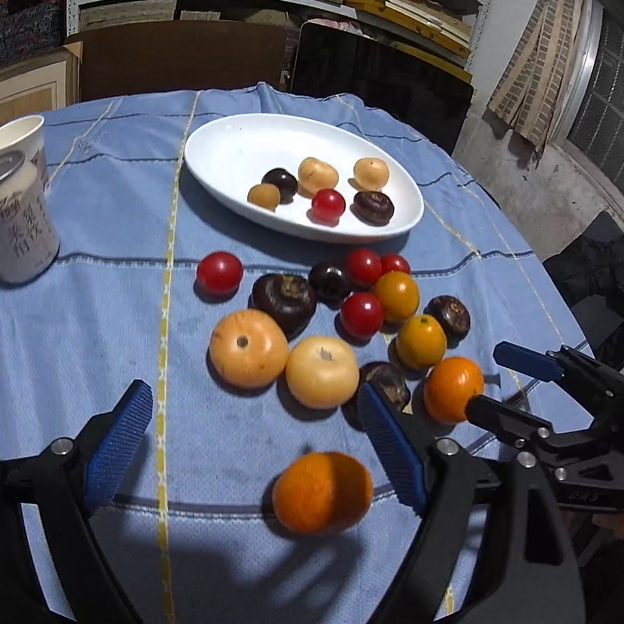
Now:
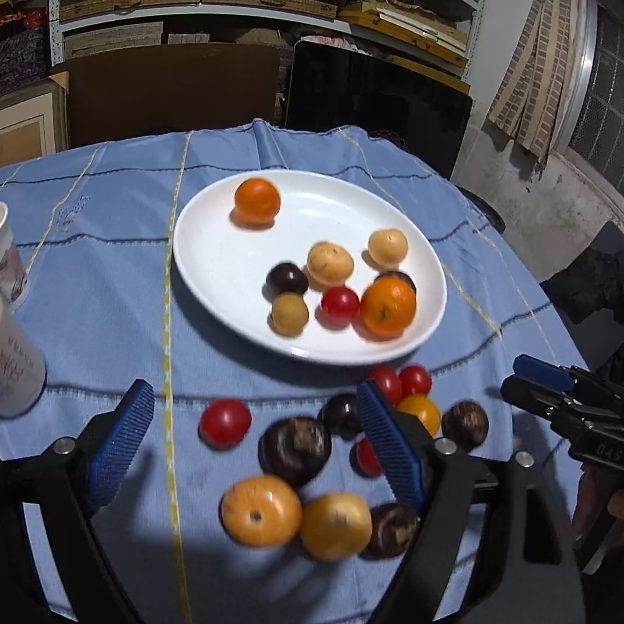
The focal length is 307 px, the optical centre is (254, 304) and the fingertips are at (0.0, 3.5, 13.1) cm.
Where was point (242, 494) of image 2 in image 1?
[231, 320]
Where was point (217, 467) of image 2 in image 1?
[209, 317]
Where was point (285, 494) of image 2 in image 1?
[271, 326]
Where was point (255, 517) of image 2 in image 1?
[242, 342]
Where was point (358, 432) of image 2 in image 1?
[343, 297]
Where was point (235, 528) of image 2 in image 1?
[221, 358]
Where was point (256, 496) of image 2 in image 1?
[243, 321]
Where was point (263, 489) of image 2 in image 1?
[251, 317]
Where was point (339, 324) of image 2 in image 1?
[326, 217]
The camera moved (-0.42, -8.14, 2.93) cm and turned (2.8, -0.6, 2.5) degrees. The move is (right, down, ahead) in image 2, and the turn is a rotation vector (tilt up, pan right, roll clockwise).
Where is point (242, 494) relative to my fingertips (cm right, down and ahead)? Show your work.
Same point in image 1: (231, 320)
Lens distortion: too large to triangulate
Depth: about 13.8 cm
Right of the camera: about -0.6 cm
Down from the camera: about 9.9 cm
From the fingertips = (right, down, depth) - fingertips = (-0.6, 9.9, 13.8) - (0.0, 3.5, 13.1) = (-0.6, 6.4, 0.7) cm
Between the fingers? no
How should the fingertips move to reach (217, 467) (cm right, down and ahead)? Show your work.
Same point in image 1: (209, 317)
Lens distortion: too large to triangulate
Depth: about 16.9 cm
Right of the camera: about -2.2 cm
Down from the camera: about 10.0 cm
From the fingertips = (right, down, depth) - fingertips = (-2.2, 10.0, 16.9) - (0.0, 3.5, 13.1) = (-2.2, 6.5, 3.8) cm
Between the fingers? no
